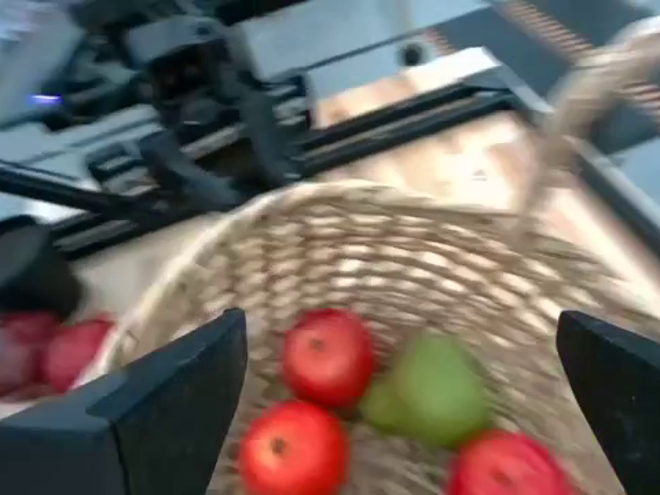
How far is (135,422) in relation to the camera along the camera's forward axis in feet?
0.21

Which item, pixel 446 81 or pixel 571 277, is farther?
pixel 446 81

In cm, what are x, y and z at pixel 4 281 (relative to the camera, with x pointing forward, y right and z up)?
(48.5, -33.1, -3.4)

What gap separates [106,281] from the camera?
0.59 metres

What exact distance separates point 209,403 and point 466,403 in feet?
0.81

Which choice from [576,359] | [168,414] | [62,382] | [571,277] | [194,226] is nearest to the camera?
[168,414]

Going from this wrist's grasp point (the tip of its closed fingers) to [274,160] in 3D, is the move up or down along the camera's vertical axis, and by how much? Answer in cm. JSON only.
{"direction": "up", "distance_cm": 8.5}

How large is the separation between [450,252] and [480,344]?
0.298 ft

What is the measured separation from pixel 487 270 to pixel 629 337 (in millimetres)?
211

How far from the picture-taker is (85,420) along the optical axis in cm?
6.0

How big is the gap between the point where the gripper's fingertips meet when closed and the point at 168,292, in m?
0.14

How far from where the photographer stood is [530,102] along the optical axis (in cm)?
57.6

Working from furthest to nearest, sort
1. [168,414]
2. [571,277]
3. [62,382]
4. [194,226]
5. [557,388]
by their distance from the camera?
[194,226] → [62,382] → [557,388] → [571,277] → [168,414]

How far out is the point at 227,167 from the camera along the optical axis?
1.236ft

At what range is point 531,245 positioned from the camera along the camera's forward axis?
7.79 inches

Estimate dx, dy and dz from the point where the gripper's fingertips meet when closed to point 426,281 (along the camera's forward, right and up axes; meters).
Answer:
(0.231, 0.055, -0.007)

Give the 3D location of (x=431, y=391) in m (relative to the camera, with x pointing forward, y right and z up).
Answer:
(0.300, 0.069, -0.098)

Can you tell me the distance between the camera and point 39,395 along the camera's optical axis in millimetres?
461

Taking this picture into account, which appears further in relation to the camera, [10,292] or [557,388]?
[10,292]

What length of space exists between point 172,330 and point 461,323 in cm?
21.8

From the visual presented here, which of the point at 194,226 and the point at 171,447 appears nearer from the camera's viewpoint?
the point at 171,447

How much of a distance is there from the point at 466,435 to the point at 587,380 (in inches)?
8.89

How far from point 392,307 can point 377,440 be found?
0.346 feet

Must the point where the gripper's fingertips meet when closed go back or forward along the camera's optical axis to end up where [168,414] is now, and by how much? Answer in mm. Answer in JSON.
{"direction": "back", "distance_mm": 34}

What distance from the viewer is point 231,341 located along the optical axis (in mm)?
96

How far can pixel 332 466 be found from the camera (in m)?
0.30

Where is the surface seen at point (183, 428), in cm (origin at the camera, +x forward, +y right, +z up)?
(7.8, -2.5, -3.1)
